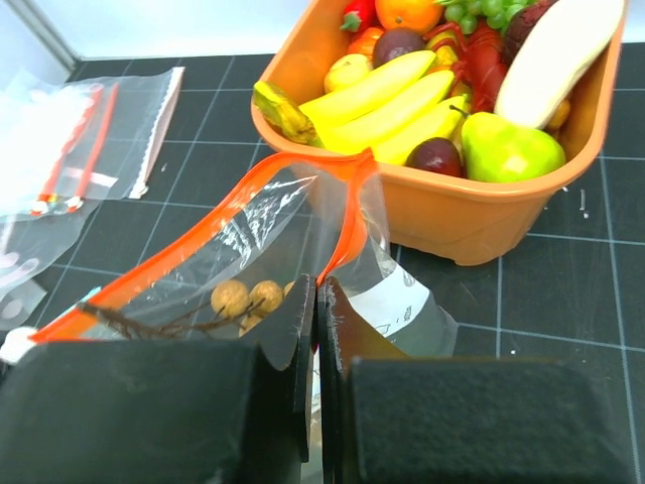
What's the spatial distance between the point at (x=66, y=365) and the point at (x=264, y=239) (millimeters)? That's roughly 192 millimeters.
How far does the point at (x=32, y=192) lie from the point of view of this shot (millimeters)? Depth: 577 millimeters.
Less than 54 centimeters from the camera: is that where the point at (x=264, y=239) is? Yes.
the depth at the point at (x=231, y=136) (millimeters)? It's 567 millimeters away.
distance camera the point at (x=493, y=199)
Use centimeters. Estimated at 26.1 centimeters.
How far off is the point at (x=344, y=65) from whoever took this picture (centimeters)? Somewhere near 42.7 centimeters.
